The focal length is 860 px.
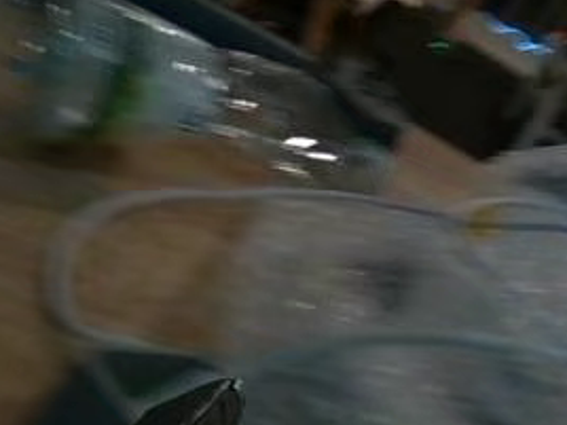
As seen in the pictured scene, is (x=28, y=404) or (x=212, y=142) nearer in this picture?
(x=28, y=404)

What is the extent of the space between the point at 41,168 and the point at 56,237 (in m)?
0.036

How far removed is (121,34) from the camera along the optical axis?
0.929 ft

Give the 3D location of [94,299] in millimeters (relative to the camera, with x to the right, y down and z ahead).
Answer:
(-50, 24, 241)

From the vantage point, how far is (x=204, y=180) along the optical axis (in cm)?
31.9

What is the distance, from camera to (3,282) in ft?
0.763

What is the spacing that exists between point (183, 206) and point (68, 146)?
0.042m

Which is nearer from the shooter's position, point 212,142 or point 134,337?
point 134,337

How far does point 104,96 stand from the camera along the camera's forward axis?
0.952ft

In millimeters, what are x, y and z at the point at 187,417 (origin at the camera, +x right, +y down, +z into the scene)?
(-10, 22, 93)

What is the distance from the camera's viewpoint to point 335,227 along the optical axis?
0.291 m

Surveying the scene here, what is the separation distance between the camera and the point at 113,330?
0.757 ft

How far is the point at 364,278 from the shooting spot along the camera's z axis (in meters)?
0.246

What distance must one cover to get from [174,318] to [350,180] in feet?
0.464

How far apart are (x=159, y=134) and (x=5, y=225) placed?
0.085 meters

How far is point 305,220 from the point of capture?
0.302 metres

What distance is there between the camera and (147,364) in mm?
214

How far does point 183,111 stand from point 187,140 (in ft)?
0.073

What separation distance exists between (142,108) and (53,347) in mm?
109

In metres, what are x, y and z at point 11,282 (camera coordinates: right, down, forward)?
(-0.069, 0.018, 0.234)
